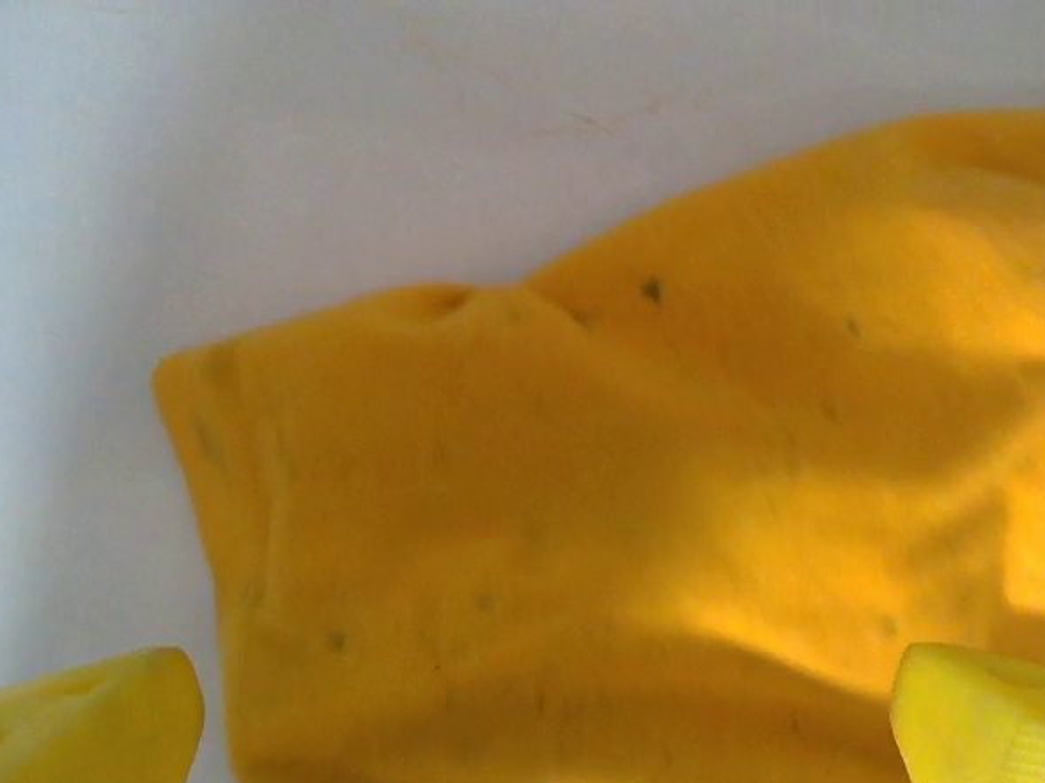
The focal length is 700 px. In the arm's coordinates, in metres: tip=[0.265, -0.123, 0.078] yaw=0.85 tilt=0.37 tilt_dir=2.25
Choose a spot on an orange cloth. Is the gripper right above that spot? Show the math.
Orange cloth: pixel (585, 548)
Where the gripper would land: (528, 581)
Offset right in the image ≈ 0.010 m
Offset up in the image ≈ 0.006 m
Image right, in the arm's axes = (cos(yaw), sin(yaw)) = (cos(0.85), sin(0.85)) = (0.660, 0.751)
Image up, in the arm's axes = (-sin(yaw), cos(yaw)) = (-0.751, 0.660)
Move = offset right × image right + offset up × image up = 0.010 × (0.660, 0.751) + 0.006 × (-0.751, 0.660) = (0.002, 0.011) m
New position = tip + move = (0.265, -0.123) + (0.002, 0.011) = (0.267, -0.112) m
Distance to move = √(0.002² + 0.011²) = 0.011 m
Lined up (within 0.02 m)? 0.011 < 0.02, so yes
